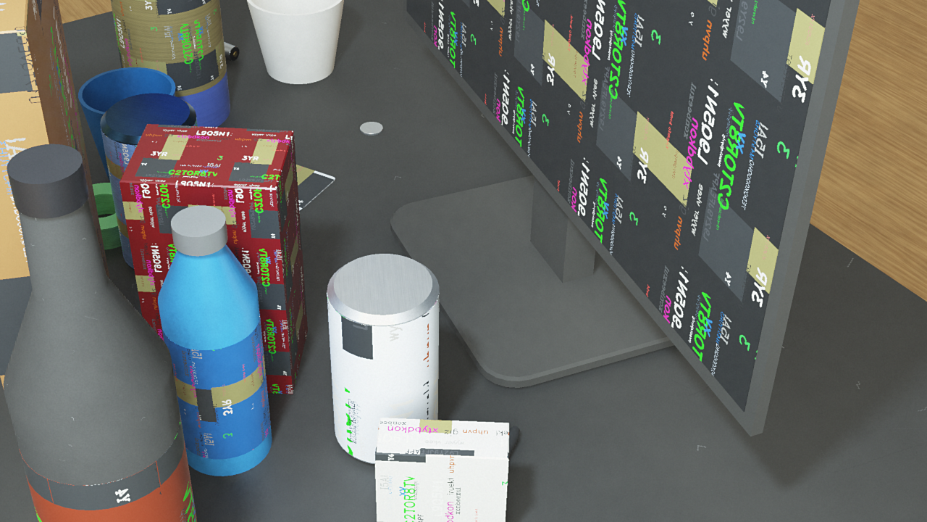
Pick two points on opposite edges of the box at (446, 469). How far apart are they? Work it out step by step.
True size: about 7.5 cm
Edges: (375, 469), (507, 469)
Size in pixels = 507 - 375 = 132 px
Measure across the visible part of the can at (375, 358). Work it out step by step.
True size: about 6.4 cm
Edges: (331, 361), (438, 355)
Size in pixels = sqrt((438 - 331)^2 + (361 - 355)^2) = 107 px
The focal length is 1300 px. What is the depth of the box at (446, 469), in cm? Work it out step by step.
Distance from the camera = focal length * true size / size in pixels = 1300 * 7.5 / 132 = 73.9 cm
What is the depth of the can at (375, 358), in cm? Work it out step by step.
Distance from the camera = focal length * true size / size in pixels = 1300 * 6.4 / 107 = 77.8 cm
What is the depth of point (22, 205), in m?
0.53
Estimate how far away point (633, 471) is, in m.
0.81
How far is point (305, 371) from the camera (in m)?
0.88
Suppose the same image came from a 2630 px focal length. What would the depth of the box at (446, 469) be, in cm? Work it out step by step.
Distance from the camera = focal length * true size / size in pixels = 2630 * 7.5 / 132 = 149.4 cm
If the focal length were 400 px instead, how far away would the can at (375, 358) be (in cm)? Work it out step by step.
Distance from the camera = focal length * true size / size in pixels = 400 * 6.4 / 107 = 23.9 cm
